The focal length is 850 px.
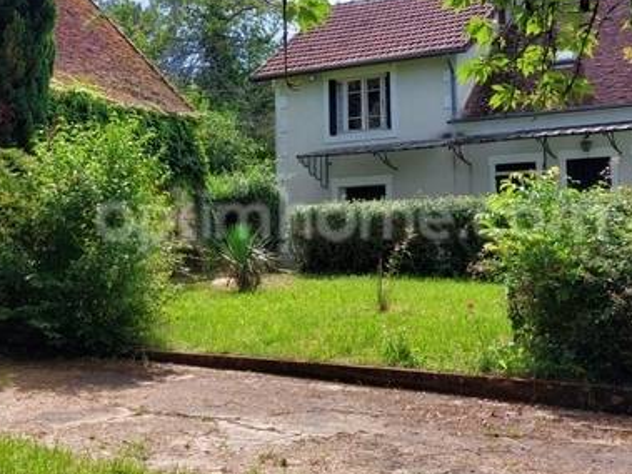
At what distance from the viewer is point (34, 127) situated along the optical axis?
11.3 meters

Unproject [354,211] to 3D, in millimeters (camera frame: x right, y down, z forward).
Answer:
(904, -622, 19790)

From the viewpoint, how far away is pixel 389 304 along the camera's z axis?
40.9ft

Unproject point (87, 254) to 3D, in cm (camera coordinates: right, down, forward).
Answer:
(-252, 18, 952)

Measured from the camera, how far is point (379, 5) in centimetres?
2504

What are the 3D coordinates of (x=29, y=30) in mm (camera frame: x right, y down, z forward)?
(-3750, -2703, 11027)

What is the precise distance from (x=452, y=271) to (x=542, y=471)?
41.6 ft

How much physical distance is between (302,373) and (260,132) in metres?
34.3

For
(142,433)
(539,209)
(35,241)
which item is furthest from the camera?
(35,241)

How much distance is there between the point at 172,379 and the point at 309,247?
38.6 feet

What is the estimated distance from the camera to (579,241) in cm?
760

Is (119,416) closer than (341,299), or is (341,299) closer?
(119,416)

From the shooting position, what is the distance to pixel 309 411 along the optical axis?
282 inches

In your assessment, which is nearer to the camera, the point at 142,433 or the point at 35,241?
the point at 142,433

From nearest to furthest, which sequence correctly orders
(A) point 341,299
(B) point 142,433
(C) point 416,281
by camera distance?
(B) point 142,433 → (A) point 341,299 → (C) point 416,281

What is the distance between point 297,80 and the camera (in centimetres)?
2425

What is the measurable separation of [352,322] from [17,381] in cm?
392

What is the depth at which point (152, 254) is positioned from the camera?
9.83m

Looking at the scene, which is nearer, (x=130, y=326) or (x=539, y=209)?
(x=539, y=209)

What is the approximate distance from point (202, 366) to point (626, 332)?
446 cm

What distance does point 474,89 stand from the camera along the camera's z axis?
22505 mm

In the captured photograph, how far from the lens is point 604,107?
787 inches

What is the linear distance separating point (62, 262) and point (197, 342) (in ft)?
5.87
